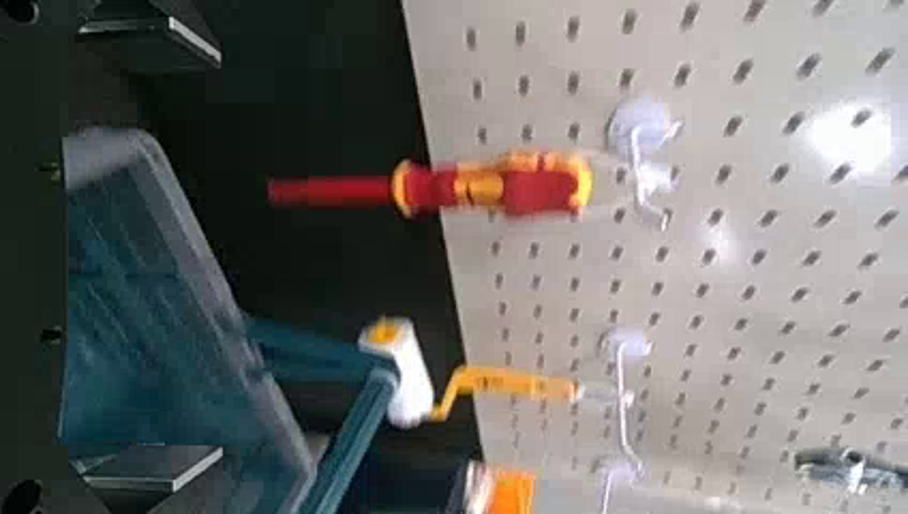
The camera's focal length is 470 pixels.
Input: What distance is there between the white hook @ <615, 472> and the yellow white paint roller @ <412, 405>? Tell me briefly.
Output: approx 23.8 centimeters
